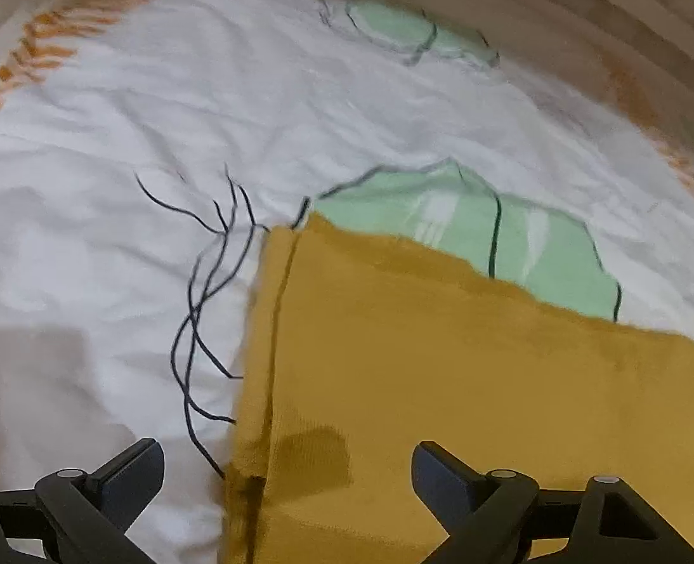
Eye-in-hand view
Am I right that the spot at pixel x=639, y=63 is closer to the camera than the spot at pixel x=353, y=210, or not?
no
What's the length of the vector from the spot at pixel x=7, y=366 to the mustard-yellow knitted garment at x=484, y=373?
about 222 mm
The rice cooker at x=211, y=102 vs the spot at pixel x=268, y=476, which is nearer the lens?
I don't see any rice cooker in this image.
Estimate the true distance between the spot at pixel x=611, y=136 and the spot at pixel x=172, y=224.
about 553 mm
